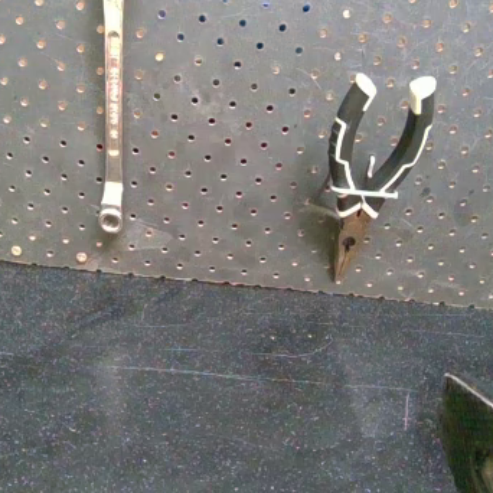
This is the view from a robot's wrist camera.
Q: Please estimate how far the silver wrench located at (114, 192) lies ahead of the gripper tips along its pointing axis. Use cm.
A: roughly 24.1 cm
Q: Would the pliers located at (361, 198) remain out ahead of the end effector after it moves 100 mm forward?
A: yes
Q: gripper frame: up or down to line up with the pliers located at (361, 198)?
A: down
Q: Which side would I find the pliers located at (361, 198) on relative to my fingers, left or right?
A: right
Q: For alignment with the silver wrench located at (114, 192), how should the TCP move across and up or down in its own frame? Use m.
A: 0.079 m to the left / 0.050 m down
